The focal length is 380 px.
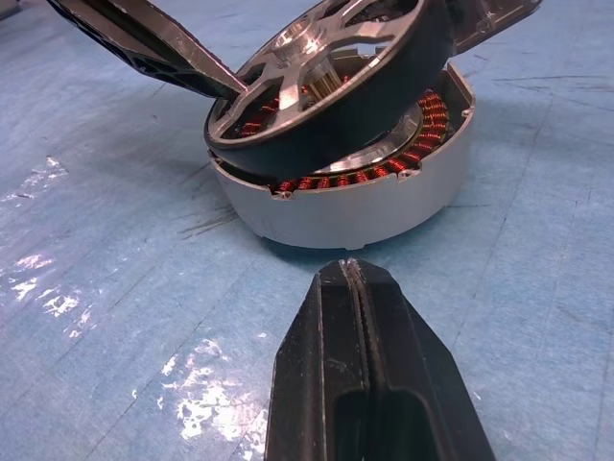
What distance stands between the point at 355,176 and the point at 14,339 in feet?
0.450

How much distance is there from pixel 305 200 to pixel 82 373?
0.092 m

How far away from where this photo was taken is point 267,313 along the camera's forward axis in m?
0.123

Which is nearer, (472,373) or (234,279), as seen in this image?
(472,373)

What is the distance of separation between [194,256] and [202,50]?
7.5cm

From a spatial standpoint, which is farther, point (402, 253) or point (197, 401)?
point (402, 253)

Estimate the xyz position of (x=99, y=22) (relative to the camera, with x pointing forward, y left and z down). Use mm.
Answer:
(132, 72, -74)

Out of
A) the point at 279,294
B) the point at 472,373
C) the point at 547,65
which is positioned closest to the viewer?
the point at 472,373

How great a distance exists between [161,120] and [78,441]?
192 mm

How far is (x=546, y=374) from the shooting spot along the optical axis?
93 millimetres

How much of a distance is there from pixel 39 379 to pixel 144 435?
4.8cm

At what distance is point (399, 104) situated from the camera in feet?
0.309

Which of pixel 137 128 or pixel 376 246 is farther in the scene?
pixel 137 128

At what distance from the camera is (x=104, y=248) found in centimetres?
16.5

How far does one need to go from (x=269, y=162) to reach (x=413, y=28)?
50 mm

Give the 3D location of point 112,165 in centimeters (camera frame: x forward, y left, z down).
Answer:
(21.7, 10.9, -3.9)

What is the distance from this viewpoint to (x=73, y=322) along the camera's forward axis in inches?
5.48

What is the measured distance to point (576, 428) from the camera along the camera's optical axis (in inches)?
3.31

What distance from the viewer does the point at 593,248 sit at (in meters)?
0.114

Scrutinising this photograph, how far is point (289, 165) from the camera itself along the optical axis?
0.356 feet

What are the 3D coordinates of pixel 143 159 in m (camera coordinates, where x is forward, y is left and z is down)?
(0.213, 0.089, -0.041)

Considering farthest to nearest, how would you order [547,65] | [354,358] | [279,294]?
1. [547,65]
2. [279,294]
3. [354,358]

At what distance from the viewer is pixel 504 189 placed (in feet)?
0.451
